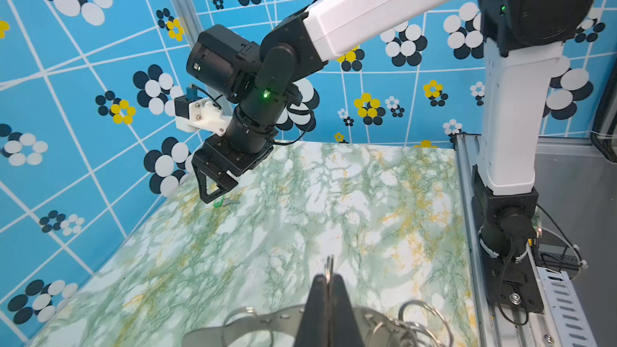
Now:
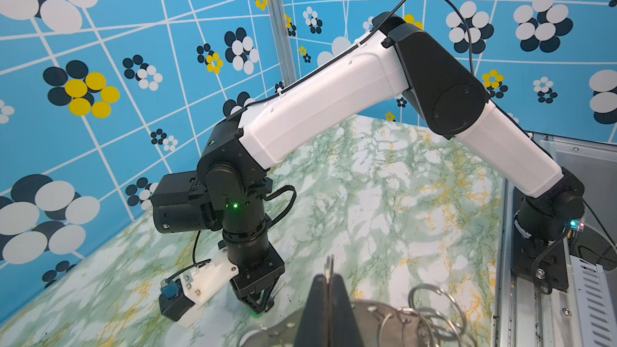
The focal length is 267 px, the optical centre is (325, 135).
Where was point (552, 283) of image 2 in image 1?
[529, 307]
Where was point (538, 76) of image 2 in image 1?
[474, 81]
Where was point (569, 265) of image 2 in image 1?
[538, 279]
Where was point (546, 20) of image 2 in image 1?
[473, 28]
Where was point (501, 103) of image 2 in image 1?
[444, 110]
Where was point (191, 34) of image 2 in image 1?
[84, 83]
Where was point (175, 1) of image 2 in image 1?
[52, 47]
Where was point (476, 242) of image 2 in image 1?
[447, 273]
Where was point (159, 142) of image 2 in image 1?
[55, 227]
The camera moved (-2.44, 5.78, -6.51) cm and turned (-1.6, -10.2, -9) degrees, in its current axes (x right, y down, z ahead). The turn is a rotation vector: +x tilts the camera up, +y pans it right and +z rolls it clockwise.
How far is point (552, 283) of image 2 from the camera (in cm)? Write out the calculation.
Match in image 1: (529, 307)
Lens distortion: small, but non-square pixels can throw off triangulation
Depth by eye: about 39.4 cm
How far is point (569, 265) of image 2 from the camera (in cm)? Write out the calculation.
Match in image 1: (538, 279)
Lens distortion: small, but non-square pixels can throw off triangulation
Depth by eye: about 41.7 cm
